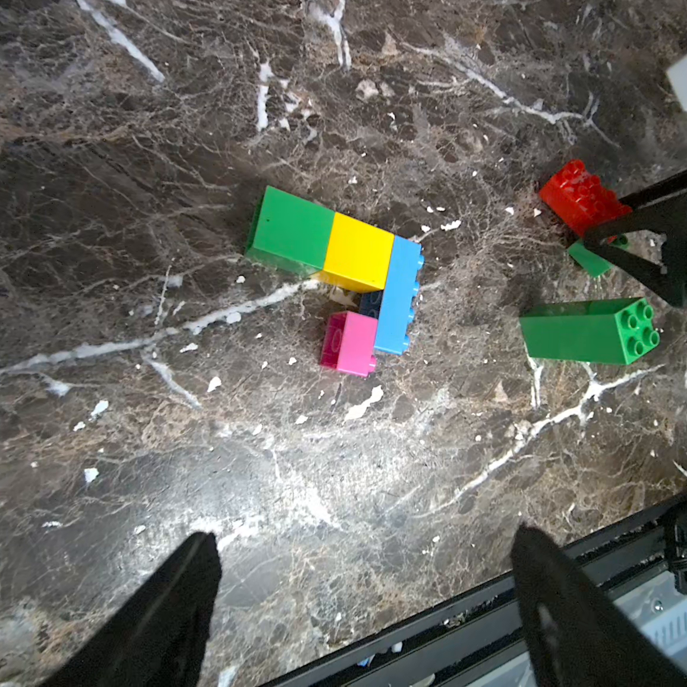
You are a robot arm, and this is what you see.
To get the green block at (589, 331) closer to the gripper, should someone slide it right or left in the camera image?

Left.

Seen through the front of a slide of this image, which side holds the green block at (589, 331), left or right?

Right.

